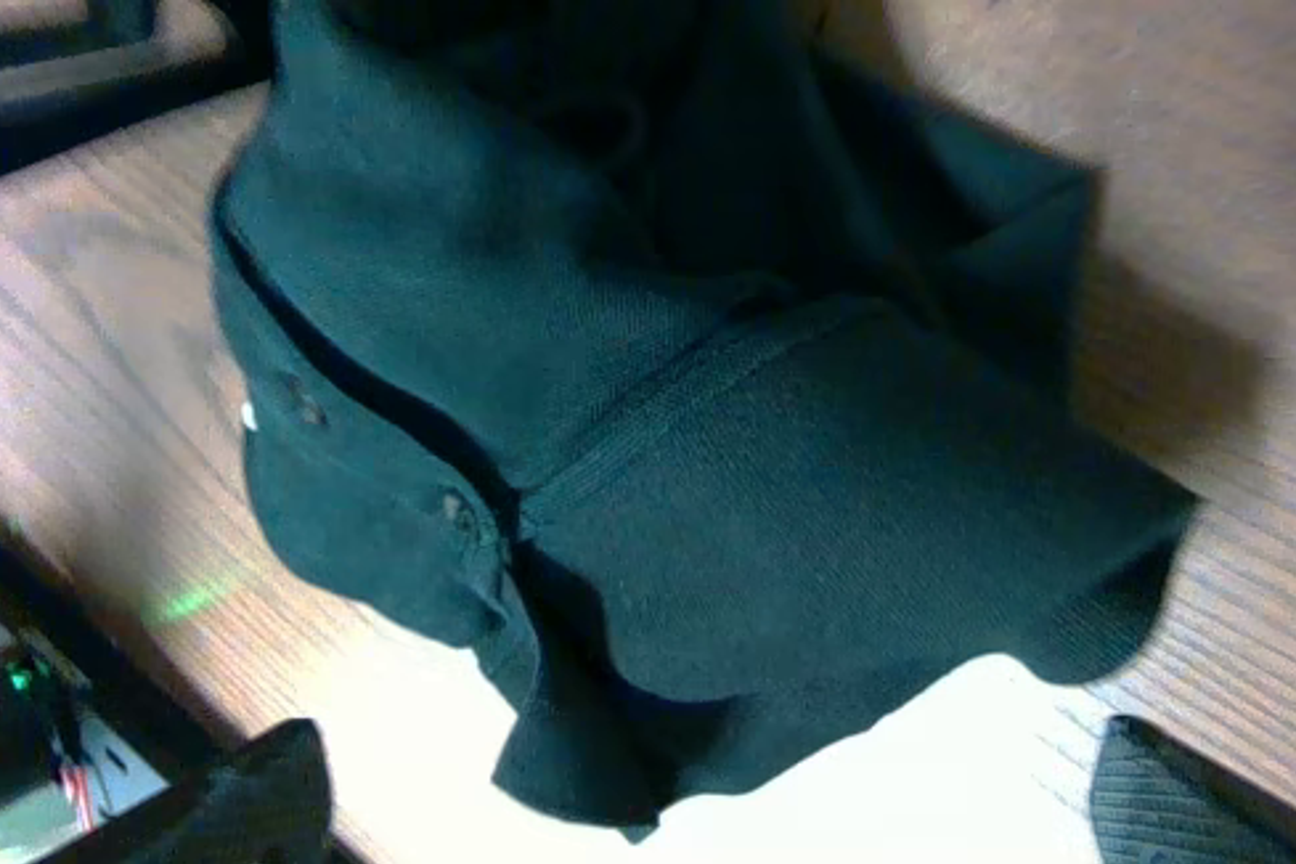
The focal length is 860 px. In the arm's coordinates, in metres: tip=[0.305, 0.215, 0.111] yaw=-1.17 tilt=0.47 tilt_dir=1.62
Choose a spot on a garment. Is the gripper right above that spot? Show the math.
Garment: pixel (645, 282)
Spot straight below the gripper: (836, 622)
Offset right in the image: about -0.036 m
Offset up in the image: about 0.052 m
Image right, in the arm's axes = (cos(yaw), sin(yaw)) = (cos(-1.17), sin(-1.17)) = (0.390, -0.921)
Image up, in the arm's axes = (-sin(yaw), cos(yaw)) = (0.921, 0.390)
Move = offset right * image right + offset up * image up = -0.036 * (0.390, -0.921) + 0.052 * (0.921, 0.390) = (0.034, 0.053) m
Goal = tip + move = (0.305, 0.215) + (0.034, 0.053) = (0.339, 0.268) m
Length of the move = sqrt(0.034^2 + 0.053^2) = 0.063 m
Lined up (within 0.02 m)? 0.063 >= 0.02, so no
